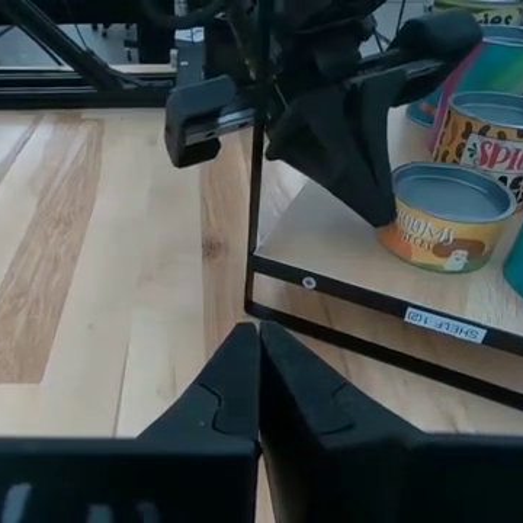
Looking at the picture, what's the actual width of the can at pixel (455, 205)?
5.3 cm
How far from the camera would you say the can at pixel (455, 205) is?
25.6 cm
